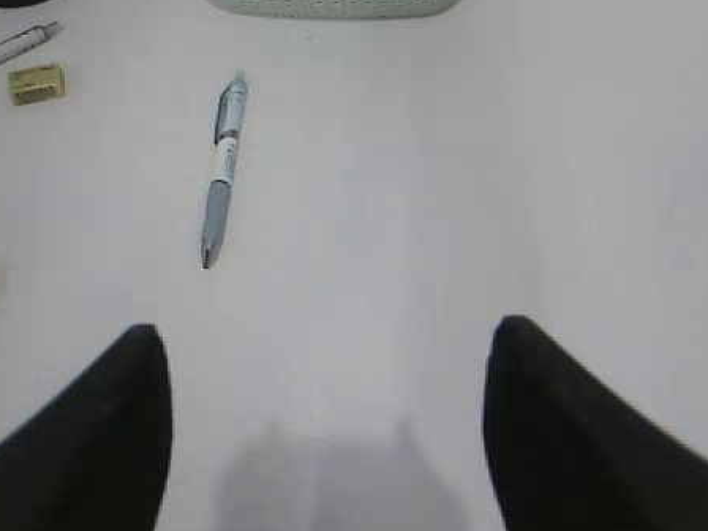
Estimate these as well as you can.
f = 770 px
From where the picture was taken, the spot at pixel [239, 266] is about 16 inches away.
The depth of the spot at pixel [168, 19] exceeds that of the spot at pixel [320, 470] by 7 inches.
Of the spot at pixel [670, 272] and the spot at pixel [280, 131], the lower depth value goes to the spot at pixel [670, 272].
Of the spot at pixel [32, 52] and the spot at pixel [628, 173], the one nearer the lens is the spot at pixel [628, 173].
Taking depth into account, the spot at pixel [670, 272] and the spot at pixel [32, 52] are 16 inches apart.
